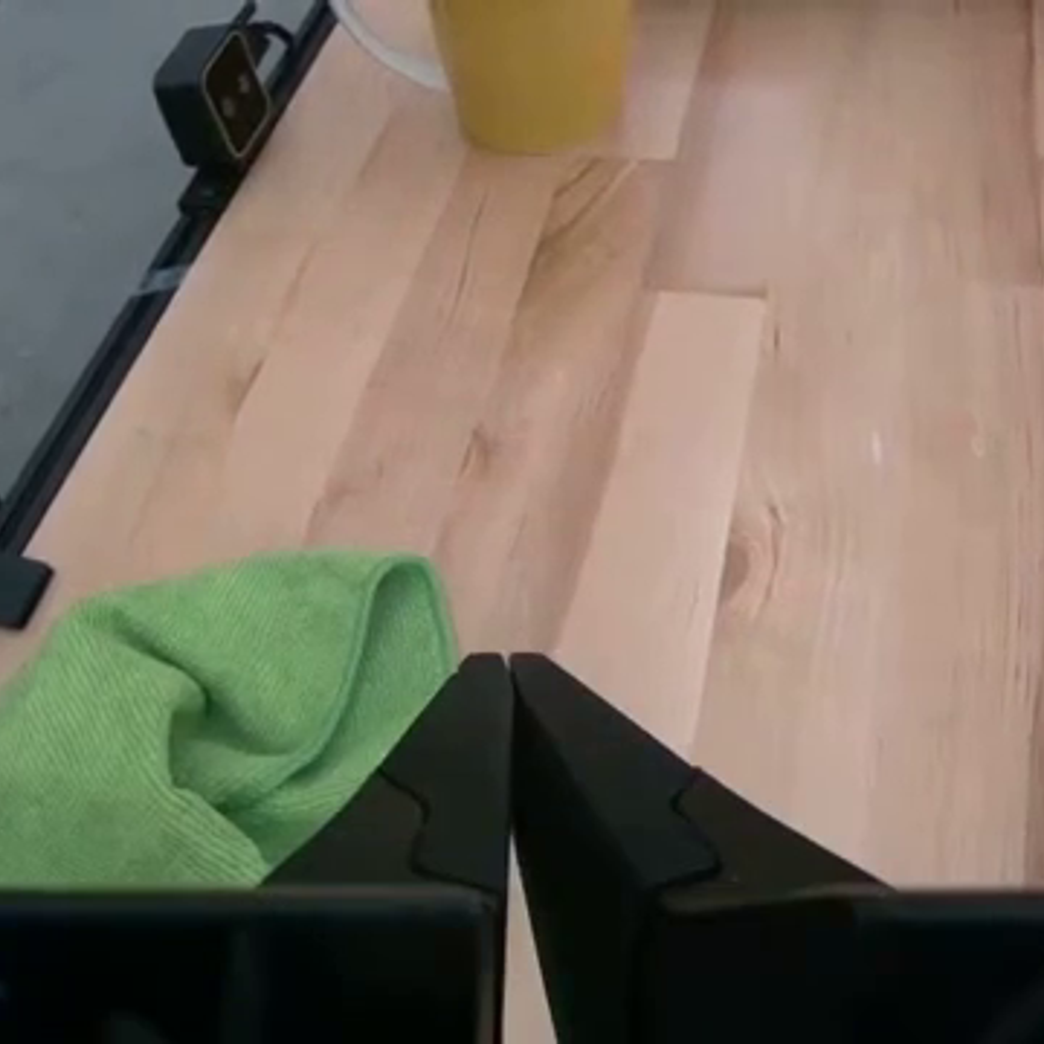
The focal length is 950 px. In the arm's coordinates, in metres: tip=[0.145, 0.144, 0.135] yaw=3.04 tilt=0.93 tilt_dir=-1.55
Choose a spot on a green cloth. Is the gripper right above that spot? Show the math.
Green cloth: pixel (224, 685)
Spot straight below the gripper: (569, 931)
Offset right in the picture ≈ -0.091 m
Offset up in the picture ≈ 0.064 m
Picture right, in the arm's axes = (cos(yaw), sin(yaw)) = (cos(3.04), sin(3.04)) = (-0.995, 0.101)
Picture up, in the arm's axes = (-sin(yaw), cos(yaw)) = (-0.101, -0.995)
Move = offset right × picture right + offset up × picture up = -0.091 × (-0.995, 0.101) + 0.064 × (-0.101, -0.995) = (0.084, -0.073) m
Goal = tip + move = (0.145, 0.144) + (0.084, -0.073) = (0.229, 0.071) m
Length of the move = √(0.084² + (-0.073)²) = 0.111 m
Lined up (within 0.02 m)? 0.111 ≥ 0.02, so no
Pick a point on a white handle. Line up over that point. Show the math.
White handle: pixel (419, 71)
Spot straight below the gripper: (569, 931)
Offset right in the picture ≈ -0.038 m
Offset up in the picture ≈ 0.377 m
Picture right, in the arm's axes = (cos(yaw), sin(yaw)) = (cos(3.04), sin(3.04)) = (-0.995, 0.101)
Picture up, in the arm's axes = (-sin(yaw), cos(yaw)) = (-0.101, -0.995)
Move = offset right × picture right + offset up × picture up = -0.038 × (-0.995, 0.101) + 0.377 × (-0.101, -0.995) = (0.000, -0.379) m
Goal = tip + move = (0.145, 0.144) + (0.000, -0.379) = (0.145, -0.235) m
Length of the move = √(0.000² + (-0.379)²) = 0.379 m
Lined up before the move (within 0.02 m)? 0.379 ≥ 0.02, so no
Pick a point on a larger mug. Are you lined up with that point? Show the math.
Larger mug: pixel (535, 53)
Spot straight below the gripper: (569, 931)
Offset right in the picture ≈ 0.014 m (measured in the arm's xy plane; from this camera angle, the point appears left of the landing spot)
Offset up in the picture ≈ 0.324 m
Picture right, in the arm's axes = (cos(yaw), sin(yaw)) = (cos(3.04), sin(3.04)) = (-0.995, 0.101)
Picture up, in the arm's axes = (-sin(yaw), cos(yaw)) = (-0.101, -0.995)
Move = offset right × picture right + offset up × picture up = 0.014 × (-0.995, 0.101) + 0.324 × (-0.101, -0.995) = (-0.047, -0.321) m
Goal = tip + move = (0.145, 0.144) + (-0.047, -0.321) = (0.098, -0.177) m
Length of the move = √((-0.047)² + (-0.321)²) = 0.324 m
Lined up (within 0.02 m)? 0.324 ≥ 0.02, so no
